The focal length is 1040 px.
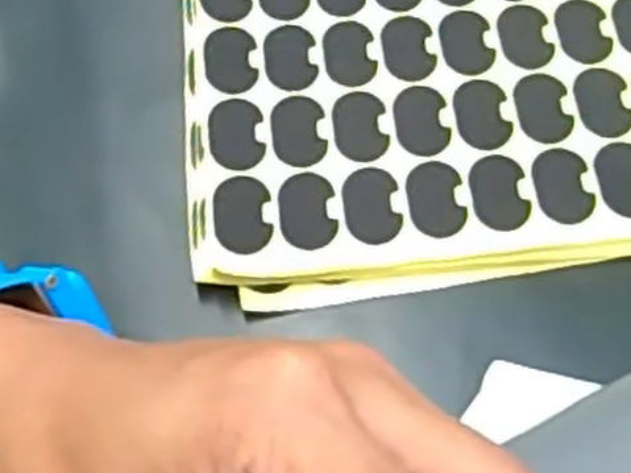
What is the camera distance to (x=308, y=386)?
7.00 inches

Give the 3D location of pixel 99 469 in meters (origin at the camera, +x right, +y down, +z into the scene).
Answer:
(-0.038, 0.041, 0.188)

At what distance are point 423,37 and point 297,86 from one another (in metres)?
0.05

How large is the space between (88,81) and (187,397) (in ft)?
0.79

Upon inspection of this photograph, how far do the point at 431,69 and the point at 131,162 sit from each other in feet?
0.38

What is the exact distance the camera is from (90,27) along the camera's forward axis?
41.0cm

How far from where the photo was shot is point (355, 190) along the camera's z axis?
1.166 feet

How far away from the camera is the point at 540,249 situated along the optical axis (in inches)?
13.63

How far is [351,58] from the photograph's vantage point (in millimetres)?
384

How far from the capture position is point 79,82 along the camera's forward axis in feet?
1.30

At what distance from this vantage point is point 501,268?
0.35 m

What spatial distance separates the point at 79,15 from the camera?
412 mm

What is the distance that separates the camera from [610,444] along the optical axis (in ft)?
0.82

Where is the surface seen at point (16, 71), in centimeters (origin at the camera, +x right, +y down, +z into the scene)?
(-11.4, -6.3, 39.7)

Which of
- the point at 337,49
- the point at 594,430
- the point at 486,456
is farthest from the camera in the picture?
the point at 337,49

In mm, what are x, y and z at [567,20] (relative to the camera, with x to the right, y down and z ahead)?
(96, -82, 389)

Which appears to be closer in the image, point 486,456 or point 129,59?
point 486,456

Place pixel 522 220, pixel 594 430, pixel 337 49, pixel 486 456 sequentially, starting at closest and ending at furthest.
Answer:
pixel 486 456 < pixel 594 430 < pixel 522 220 < pixel 337 49

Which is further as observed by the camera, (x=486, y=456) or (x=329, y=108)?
(x=329, y=108)

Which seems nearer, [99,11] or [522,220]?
[522,220]

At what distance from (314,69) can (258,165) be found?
4.6cm

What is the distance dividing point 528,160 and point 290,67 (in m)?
0.09

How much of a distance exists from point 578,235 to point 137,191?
0.16 m
